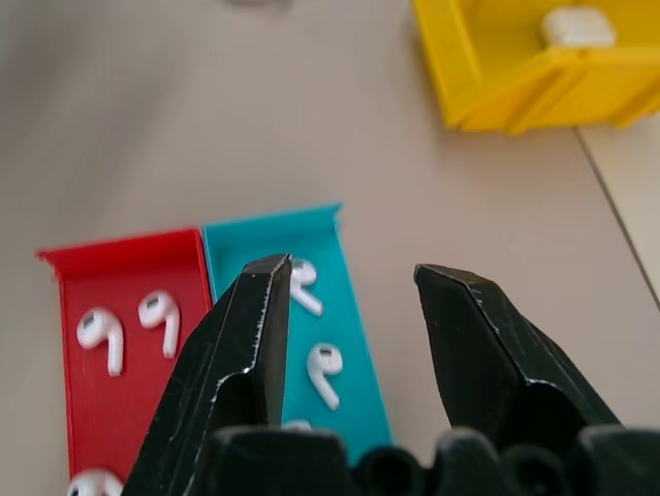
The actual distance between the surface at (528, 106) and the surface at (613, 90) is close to 2.2 in.
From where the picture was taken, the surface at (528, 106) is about 10.3 in away.
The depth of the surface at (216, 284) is 8.2 in.
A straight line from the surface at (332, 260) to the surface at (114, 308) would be 4.5 in long.
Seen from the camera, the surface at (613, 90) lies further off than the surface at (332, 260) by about 1.4 in.
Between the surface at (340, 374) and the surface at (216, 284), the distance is 3.1 in.
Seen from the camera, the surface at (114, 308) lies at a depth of 7.9 in.
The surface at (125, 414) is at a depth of 7.4 in.
